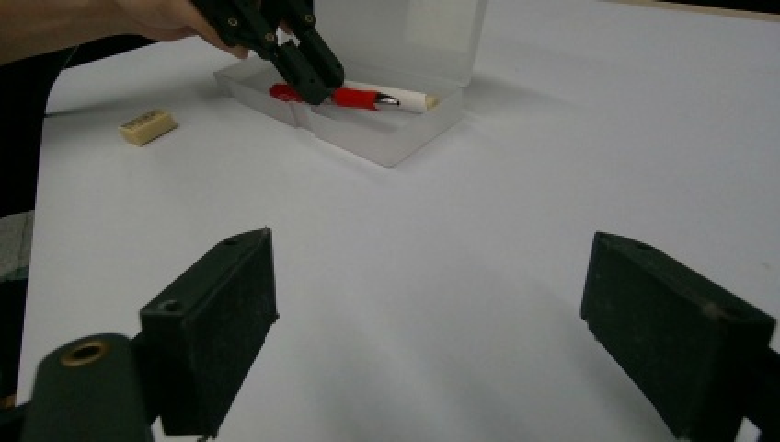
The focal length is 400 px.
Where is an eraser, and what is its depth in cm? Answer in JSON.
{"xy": [146, 127], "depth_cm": 29.3}
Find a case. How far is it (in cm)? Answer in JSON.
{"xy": [387, 146], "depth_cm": 21.9}
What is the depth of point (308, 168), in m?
0.236
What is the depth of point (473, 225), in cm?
18.2
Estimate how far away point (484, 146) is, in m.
0.227
